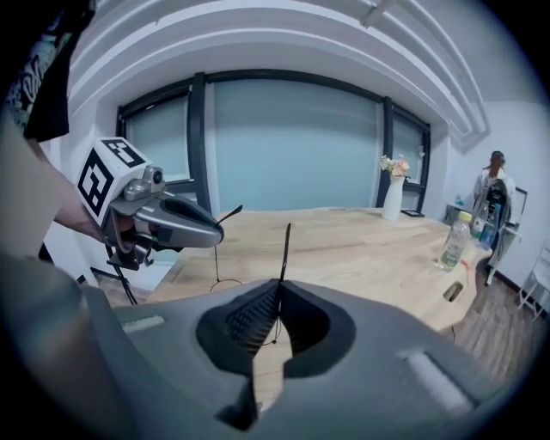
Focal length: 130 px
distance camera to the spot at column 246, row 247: 40.0 cm
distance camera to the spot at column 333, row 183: 109.0 cm
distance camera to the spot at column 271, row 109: 83.6 cm
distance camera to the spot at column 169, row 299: 19.9 cm
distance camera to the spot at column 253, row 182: 102.7 cm
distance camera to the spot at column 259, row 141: 91.9 cm
